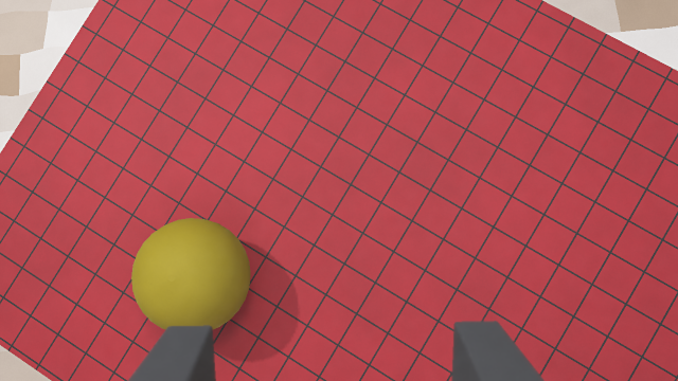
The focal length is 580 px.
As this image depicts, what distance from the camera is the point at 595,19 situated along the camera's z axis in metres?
0.367

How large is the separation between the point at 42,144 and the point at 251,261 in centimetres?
16.3

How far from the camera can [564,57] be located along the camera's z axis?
365 millimetres

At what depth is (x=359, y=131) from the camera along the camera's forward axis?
1.216ft

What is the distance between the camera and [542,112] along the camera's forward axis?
1.190 ft

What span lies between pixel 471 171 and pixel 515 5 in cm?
11.2

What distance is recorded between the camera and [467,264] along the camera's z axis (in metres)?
0.356

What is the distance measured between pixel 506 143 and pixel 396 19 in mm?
107

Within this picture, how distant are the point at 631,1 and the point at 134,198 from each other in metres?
0.343

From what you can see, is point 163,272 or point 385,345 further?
point 385,345

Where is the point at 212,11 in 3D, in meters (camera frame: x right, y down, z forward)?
(-0.085, -0.120, 0.387)

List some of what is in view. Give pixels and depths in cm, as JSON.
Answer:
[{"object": "ball", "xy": [191, 274], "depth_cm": 30.3}]

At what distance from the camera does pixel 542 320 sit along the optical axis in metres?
0.349

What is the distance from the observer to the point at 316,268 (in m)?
0.363

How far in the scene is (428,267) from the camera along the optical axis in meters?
0.358

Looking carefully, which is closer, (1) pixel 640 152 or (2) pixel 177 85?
(1) pixel 640 152

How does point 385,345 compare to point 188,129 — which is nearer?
point 385,345

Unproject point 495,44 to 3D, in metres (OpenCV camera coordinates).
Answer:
(0.100, -0.093, 0.370)
